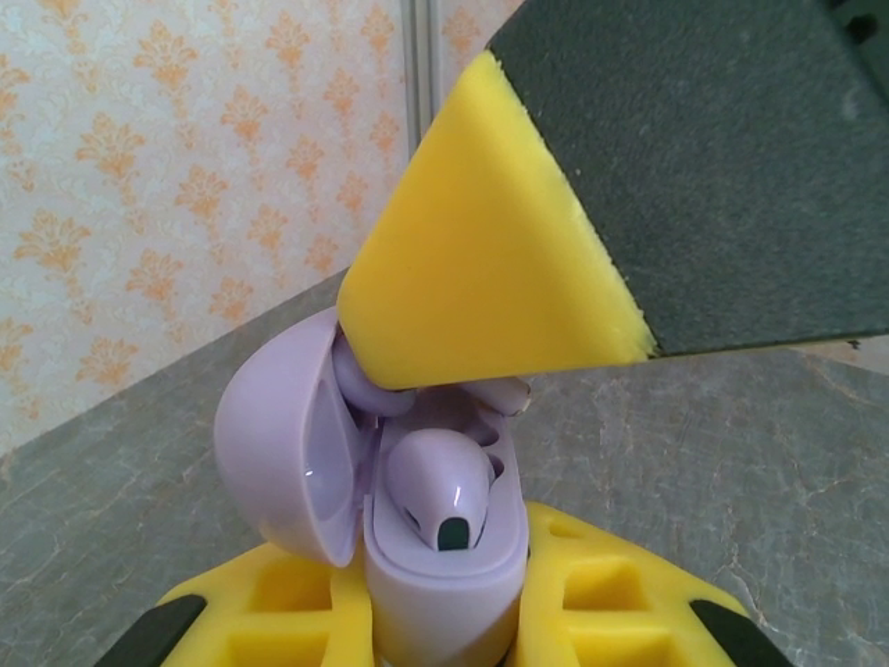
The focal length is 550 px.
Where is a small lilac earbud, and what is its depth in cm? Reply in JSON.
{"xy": [439, 473], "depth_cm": 6.2}
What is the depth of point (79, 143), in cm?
45.2
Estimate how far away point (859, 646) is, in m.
0.321
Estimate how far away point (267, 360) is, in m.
0.068
